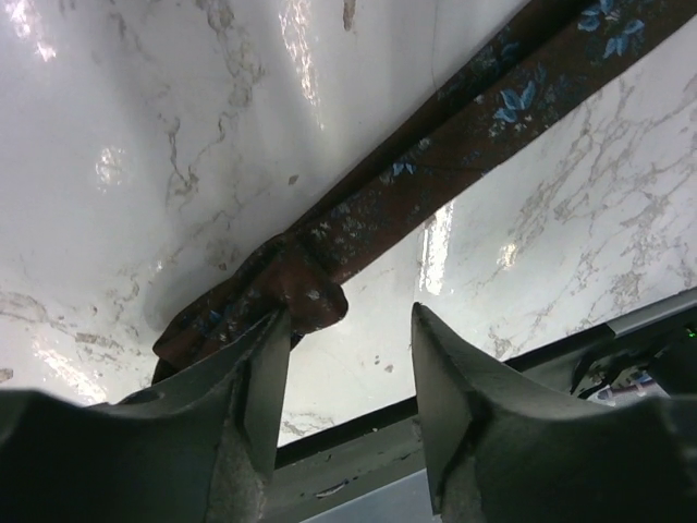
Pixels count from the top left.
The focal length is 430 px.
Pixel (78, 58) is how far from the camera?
9.9 centimeters
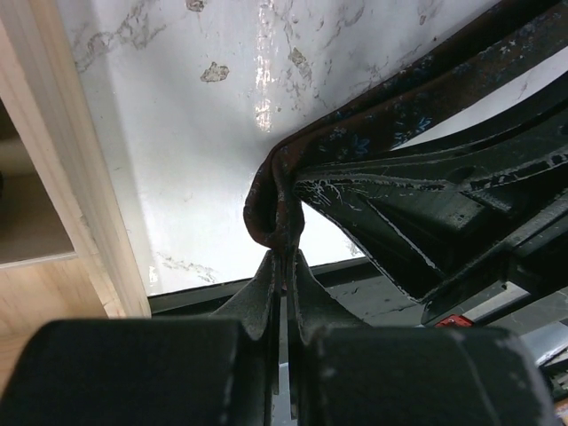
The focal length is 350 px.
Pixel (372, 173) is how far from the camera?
14.2 centimeters
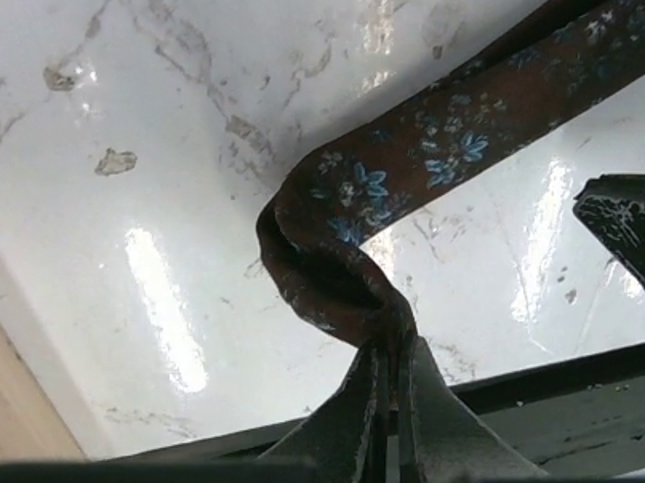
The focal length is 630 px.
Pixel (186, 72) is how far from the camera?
16.1 centimeters
